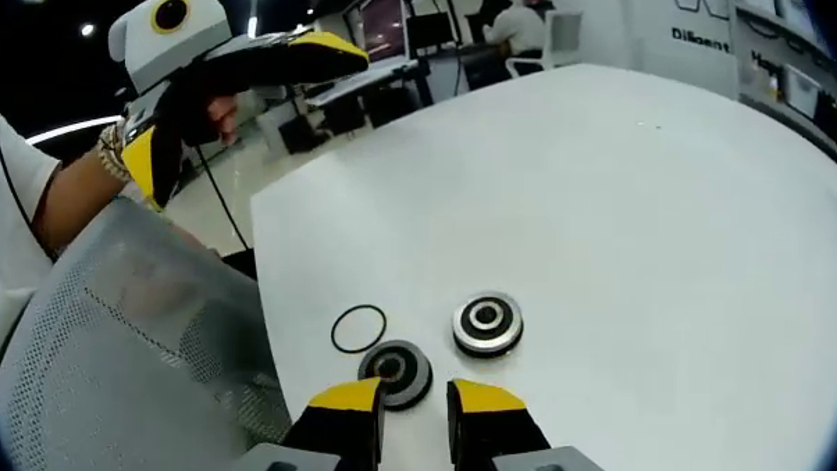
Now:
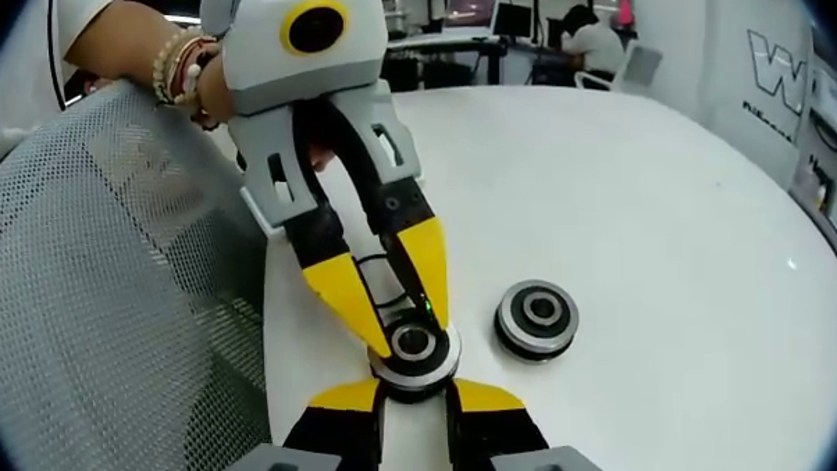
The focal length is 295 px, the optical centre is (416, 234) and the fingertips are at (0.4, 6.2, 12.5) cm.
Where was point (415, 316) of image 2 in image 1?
[387, 348]
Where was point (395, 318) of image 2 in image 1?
[374, 353]
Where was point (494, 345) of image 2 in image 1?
[458, 353]
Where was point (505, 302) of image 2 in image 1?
[455, 318]
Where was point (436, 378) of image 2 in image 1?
[416, 391]
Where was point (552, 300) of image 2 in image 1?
[494, 306]
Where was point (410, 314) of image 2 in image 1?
[384, 347]
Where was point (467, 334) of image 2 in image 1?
[434, 350]
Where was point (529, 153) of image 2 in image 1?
[463, 169]
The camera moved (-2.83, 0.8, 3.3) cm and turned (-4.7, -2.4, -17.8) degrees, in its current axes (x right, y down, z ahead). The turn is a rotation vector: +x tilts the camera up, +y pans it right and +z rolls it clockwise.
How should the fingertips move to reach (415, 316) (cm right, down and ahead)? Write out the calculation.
Same point in image 1: (387, 348)
Lens distortion: too large to triangulate
Depth by eye ≈ 13.2 cm
Right of the camera = (x - centre x) * depth / focal length = (415 - 416) * 13.2 / 295 = 0.0 cm
Down from the camera = (y - centre y) * depth / focal length = (316 - 234) * 13.2 / 295 = 3.7 cm
From the fingertips = (right, down, depth) - fingertips = (0.0, 3.7, 13.2) - (0.4, 6.2, 12.5) = (-0.4, -2.5, 0.7) cm
Would the fingertips close on that exact spot? no
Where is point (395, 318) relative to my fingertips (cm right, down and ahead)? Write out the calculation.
Same point in image 1: (374, 353)
Lens distortion: too large to triangulate
Depth by eye ≈ 13.4 cm
Right of the camera ≈ -1.0 cm
Down from the camera ≈ 4.0 cm
From the fingertips = (right, down, depth) - fingertips = (-1.0, 4.0, 13.4) - (0.4, 6.2, 12.5) = (-1.4, -2.2, 0.9) cm
Would the fingertips close on that exact spot? no
